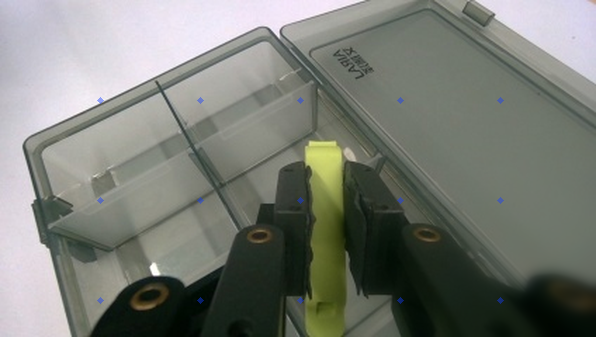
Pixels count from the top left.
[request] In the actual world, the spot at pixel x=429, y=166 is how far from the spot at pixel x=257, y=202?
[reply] 3.6 inches
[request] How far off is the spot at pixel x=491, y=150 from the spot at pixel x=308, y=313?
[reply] 5.4 inches
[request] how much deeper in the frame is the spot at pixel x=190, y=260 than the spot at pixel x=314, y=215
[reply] 2.4 inches
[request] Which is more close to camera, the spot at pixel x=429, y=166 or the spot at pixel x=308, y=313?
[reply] the spot at pixel x=308, y=313
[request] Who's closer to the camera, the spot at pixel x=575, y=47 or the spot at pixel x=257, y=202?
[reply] the spot at pixel x=257, y=202
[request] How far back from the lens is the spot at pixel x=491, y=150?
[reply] 6.4 inches
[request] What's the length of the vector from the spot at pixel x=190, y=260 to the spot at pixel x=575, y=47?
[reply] 10.7 inches
